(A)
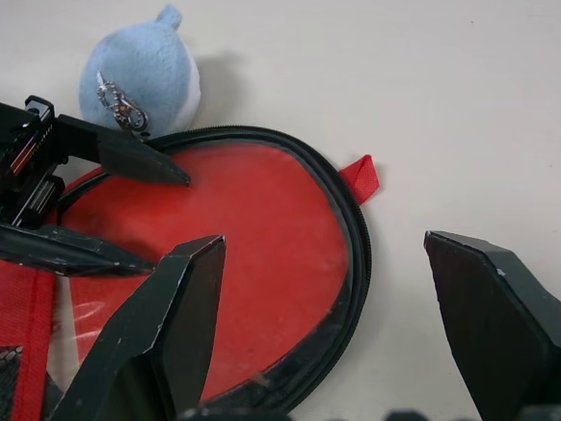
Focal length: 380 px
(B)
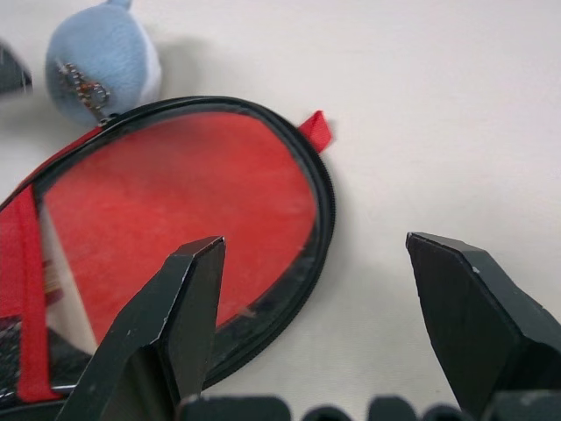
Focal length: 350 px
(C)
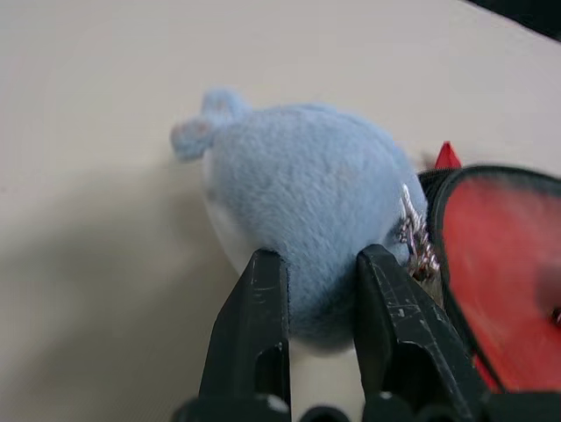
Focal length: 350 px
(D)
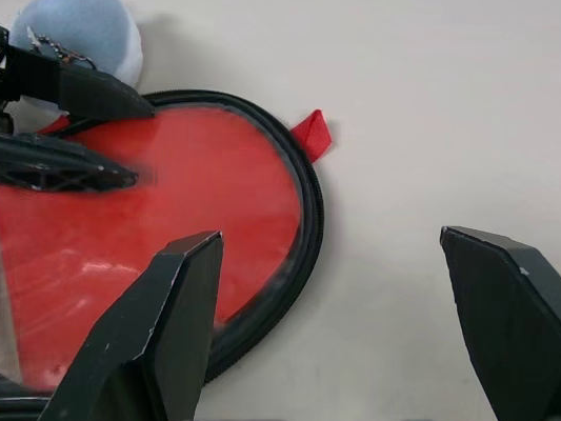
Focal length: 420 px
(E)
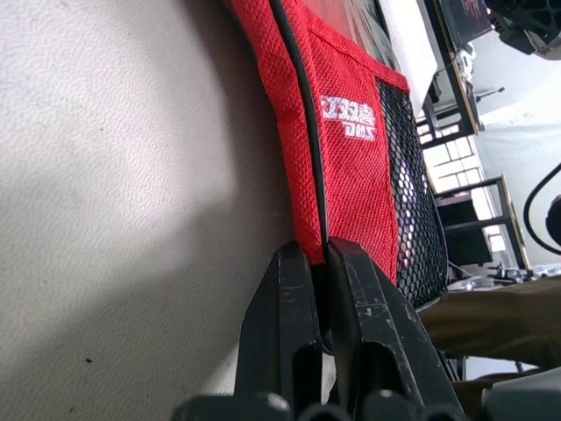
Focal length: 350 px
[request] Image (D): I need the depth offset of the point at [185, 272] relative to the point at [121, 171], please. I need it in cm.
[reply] -12.4 cm
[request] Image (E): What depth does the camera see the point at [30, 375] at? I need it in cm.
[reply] 6.1 cm
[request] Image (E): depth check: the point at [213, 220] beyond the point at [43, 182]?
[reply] yes
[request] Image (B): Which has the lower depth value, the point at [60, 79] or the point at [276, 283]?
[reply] the point at [276, 283]
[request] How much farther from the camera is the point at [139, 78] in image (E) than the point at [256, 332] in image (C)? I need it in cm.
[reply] 2.6 cm
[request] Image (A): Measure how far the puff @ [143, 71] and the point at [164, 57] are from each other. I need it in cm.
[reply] 1.4 cm
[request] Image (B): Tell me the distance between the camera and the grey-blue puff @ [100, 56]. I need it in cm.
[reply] 20.5 cm
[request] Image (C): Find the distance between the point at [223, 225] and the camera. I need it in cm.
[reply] 9.7 cm
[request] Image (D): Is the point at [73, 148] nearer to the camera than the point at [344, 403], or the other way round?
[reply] the point at [344, 403]
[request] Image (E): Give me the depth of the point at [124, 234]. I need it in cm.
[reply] 7.8 cm
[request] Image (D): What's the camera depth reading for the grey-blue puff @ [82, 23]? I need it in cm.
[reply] 22.3 cm
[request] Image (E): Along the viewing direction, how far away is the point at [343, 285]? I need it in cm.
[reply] 7.3 cm
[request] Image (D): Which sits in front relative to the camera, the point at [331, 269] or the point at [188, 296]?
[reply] the point at [188, 296]
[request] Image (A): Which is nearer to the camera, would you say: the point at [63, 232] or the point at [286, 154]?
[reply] the point at [63, 232]
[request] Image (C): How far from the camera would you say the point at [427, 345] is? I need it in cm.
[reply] 6.1 cm
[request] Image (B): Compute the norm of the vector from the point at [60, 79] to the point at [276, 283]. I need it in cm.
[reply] 18.1 cm
